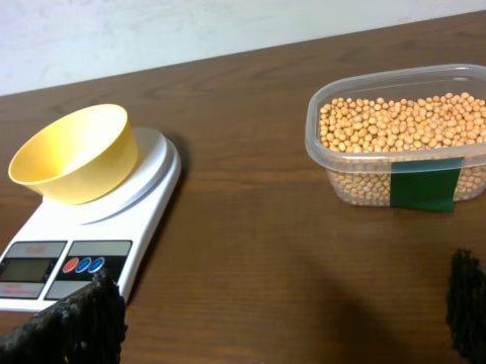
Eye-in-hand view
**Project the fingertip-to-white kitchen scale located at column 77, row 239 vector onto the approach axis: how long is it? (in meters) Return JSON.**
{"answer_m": 0.183}

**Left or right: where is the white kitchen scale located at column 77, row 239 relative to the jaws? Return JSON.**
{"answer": "left"}

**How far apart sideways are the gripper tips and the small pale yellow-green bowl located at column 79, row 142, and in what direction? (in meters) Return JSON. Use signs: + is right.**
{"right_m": -0.218}

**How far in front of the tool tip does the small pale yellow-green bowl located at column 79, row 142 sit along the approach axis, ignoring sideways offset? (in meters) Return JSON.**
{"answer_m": 0.272}

